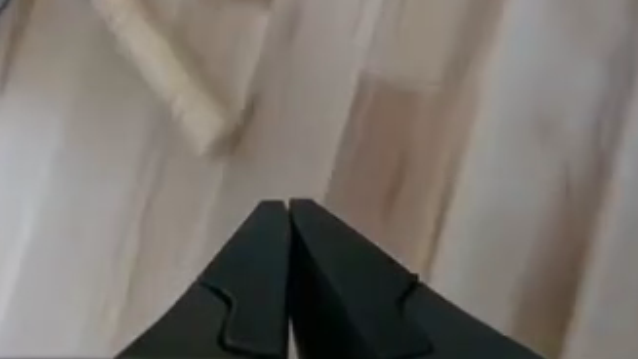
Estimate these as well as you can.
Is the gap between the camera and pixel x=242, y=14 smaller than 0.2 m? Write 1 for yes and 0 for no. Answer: 0
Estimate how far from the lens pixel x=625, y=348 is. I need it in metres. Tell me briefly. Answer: Pixel x=625, y=348 has a depth from the camera of 0.205 m.
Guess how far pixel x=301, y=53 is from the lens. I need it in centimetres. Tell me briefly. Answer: The camera is separated from pixel x=301, y=53 by 25.0 cm.
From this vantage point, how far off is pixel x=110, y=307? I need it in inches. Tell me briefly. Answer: The estimated depth of pixel x=110, y=307 from the camera is 10.5 in.
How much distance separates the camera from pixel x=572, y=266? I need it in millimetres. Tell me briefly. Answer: Along the camera's viewing axis, pixel x=572, y=266 is 211 mm out.
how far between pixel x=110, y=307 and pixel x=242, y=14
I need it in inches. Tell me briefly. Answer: From pixel x=110, y=307 to pixel x=242, y=14 it is 5.4 in.
